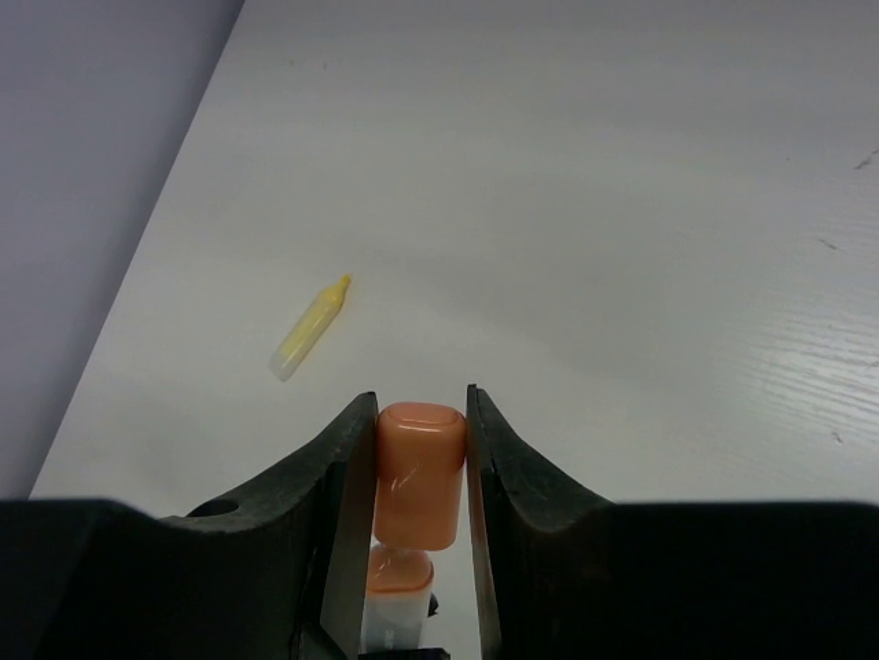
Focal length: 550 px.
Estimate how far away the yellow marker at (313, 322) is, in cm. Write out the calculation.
True size: about 10.6 cm
Endpoints: (275, 374), (349, 275)
Size in the image = sqrt((349 - 275)^2 + (374 - 275)^2) = 124 px
Distance = focal length * true size / size in the image = 550 * 10.6 / 124 = 47.0 cm
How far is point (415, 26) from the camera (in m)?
0.50
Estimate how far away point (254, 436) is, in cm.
45.9
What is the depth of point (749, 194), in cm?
32.4
